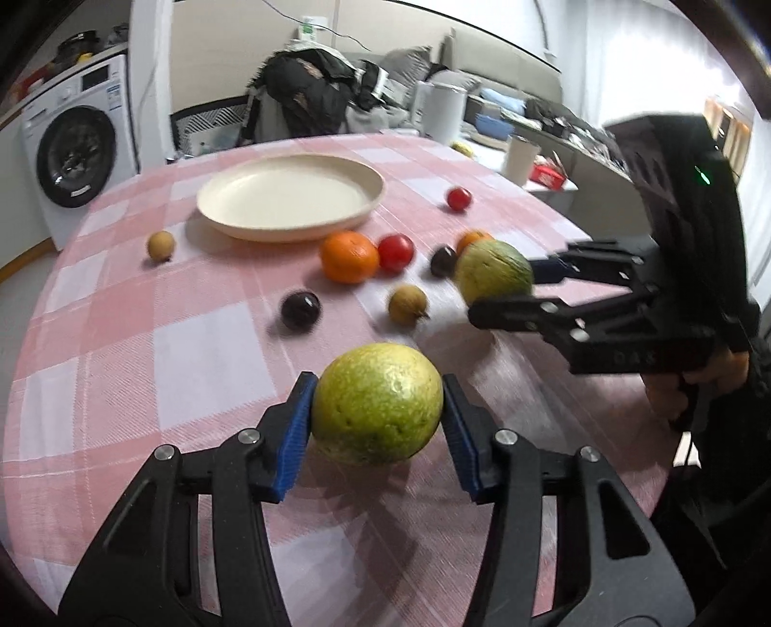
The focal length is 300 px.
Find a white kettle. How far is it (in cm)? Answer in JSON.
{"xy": [437, 112], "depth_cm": 80.6}
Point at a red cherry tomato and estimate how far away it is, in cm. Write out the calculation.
Location: (397, 249)
Edges: (394, 235), (399, 272)
Size in pixels = sqrt((399 - 394)**2 + (272 - 235)**2) = 37 px
Actual size ~ 2.8 cm
Distance from the camera = focal length * actual size / size in pixels = 300 * 2.8 / 37 = 22.7 cm
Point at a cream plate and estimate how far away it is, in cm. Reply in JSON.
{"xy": [293, 197], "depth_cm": 30.0}
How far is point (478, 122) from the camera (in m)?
1.022
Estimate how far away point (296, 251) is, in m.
0.238
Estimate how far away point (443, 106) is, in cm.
79.0
